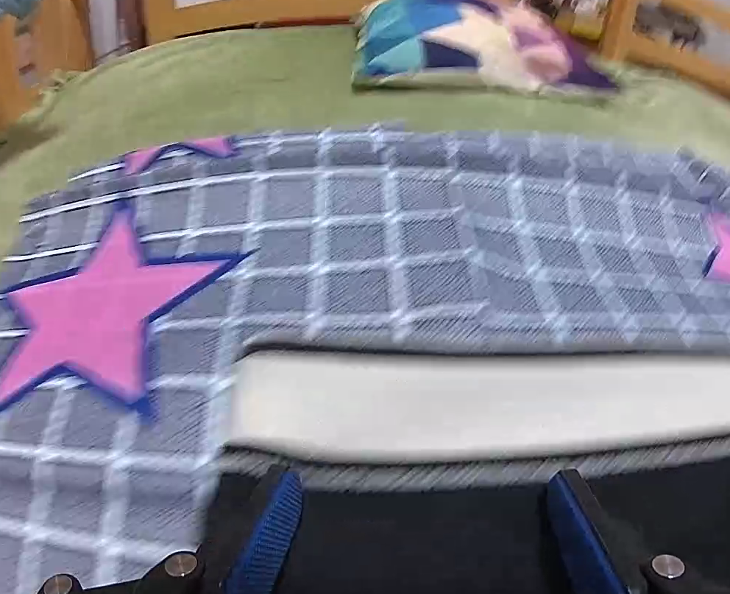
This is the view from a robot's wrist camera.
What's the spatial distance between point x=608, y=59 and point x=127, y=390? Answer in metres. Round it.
Somewhere around 1.02 metres.
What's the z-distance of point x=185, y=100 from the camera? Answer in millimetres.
It's about 516 millimetres away.
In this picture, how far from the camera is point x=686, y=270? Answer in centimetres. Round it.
Depth: 26 centimetres.
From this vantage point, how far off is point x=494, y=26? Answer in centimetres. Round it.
Depth: 53 centimetres.
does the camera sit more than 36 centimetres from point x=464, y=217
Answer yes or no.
No.
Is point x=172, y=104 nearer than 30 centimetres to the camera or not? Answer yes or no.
No.
